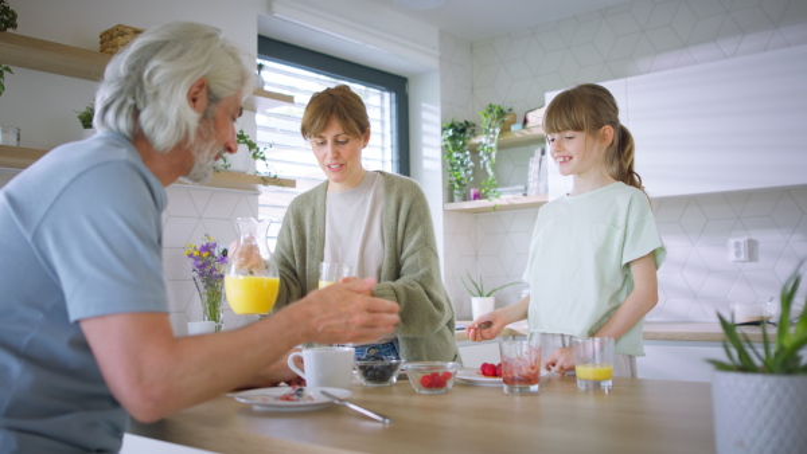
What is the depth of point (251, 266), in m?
1.542
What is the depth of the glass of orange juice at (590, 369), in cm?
143.1
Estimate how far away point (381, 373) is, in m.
1.564
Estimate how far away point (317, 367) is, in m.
1.445
